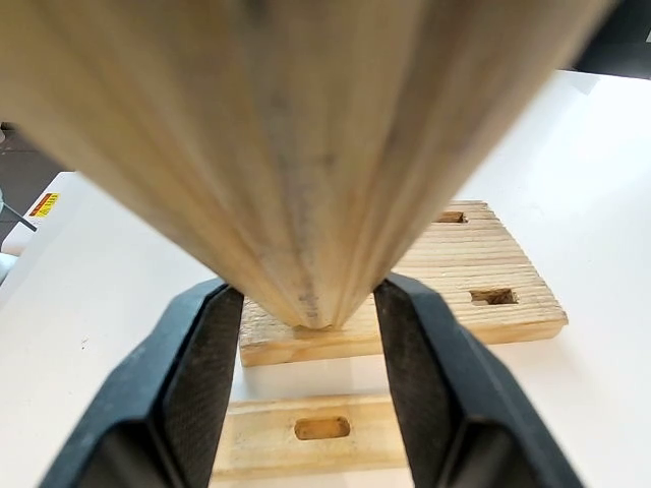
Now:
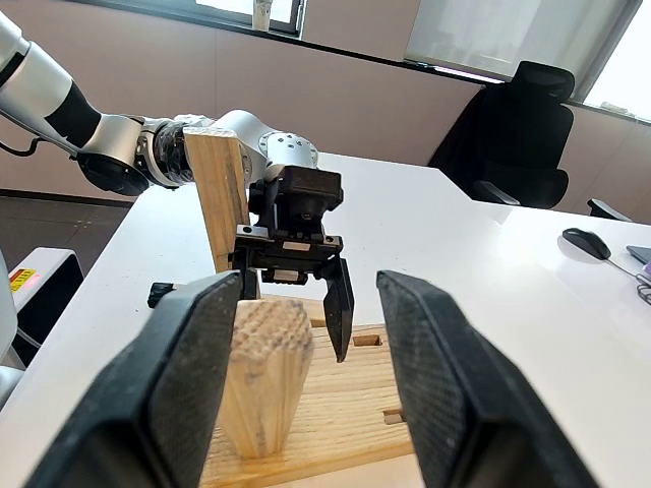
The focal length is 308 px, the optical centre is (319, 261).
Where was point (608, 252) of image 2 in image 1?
out of view
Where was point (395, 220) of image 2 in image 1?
hidden
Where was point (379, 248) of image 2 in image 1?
hidden
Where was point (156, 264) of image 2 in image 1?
hidden
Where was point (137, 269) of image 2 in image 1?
hidden
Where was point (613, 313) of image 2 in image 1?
out of view
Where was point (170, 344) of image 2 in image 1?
on the gripper
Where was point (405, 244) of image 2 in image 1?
hidden
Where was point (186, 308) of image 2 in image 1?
on the gripper
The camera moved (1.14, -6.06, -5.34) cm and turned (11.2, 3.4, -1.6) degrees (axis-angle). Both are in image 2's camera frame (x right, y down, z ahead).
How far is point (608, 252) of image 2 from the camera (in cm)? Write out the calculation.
Same point in image 1: out of view, so can't triangulate
Depth ≈ 57.3 cm
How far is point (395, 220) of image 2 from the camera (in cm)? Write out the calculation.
Same point in image 1: hidden, so can't triangulate
Depth ≈ 57.4 cm
